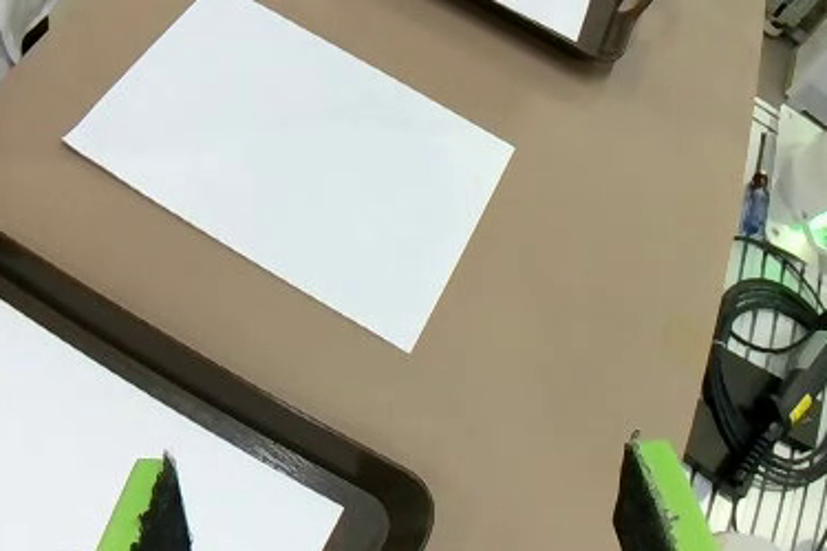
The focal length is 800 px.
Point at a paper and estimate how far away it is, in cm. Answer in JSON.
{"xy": [303, 157], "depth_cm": 60.4}
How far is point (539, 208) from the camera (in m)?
0.634
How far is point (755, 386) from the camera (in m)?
0.758
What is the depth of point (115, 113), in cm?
58.3
